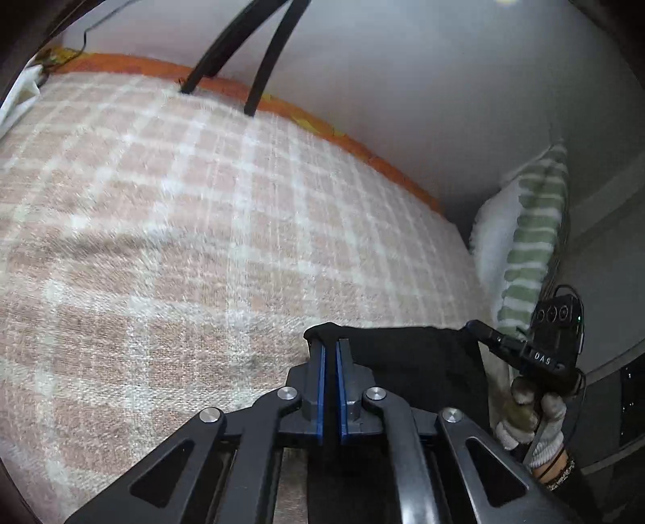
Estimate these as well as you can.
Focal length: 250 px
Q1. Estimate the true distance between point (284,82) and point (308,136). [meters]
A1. 0.092 m.

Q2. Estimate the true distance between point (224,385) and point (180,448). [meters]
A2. 0.100 m.

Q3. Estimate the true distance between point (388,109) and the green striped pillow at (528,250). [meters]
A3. 0.416 m.

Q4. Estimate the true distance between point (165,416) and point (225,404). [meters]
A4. 0.043 m.

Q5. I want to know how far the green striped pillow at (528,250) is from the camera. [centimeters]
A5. 40.9 cm.

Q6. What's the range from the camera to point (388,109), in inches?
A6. 12.9 in.

